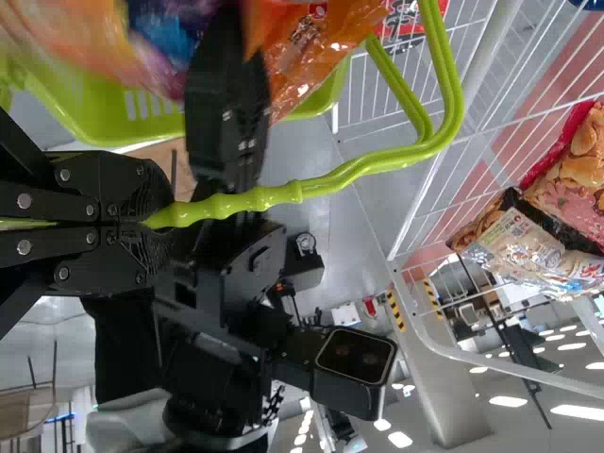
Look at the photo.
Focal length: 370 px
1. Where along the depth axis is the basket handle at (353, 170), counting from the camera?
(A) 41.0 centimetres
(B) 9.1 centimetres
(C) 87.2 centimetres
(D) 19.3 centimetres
(D) 19.3 centimetres
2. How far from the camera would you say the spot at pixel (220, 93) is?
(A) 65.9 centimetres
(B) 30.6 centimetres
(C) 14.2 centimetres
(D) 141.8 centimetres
(C) 14.2 centimetres
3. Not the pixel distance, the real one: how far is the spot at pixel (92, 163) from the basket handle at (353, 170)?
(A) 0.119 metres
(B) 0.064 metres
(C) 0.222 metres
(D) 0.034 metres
(A) 0.119 metres
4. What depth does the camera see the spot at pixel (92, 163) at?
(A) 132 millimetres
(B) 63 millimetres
(A) 132 millimetres
